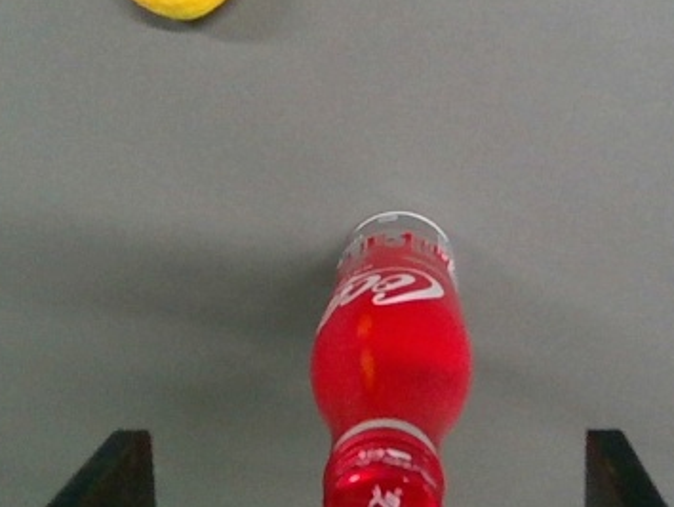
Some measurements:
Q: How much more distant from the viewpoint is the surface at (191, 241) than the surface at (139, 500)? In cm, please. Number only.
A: 19.5
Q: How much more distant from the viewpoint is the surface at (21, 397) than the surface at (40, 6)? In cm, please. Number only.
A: 5.4
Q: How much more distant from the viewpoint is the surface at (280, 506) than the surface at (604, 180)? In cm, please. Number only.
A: 5.9
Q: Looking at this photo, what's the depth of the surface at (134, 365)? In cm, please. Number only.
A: 35.9
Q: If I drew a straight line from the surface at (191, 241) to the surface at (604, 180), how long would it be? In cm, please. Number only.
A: 18.7
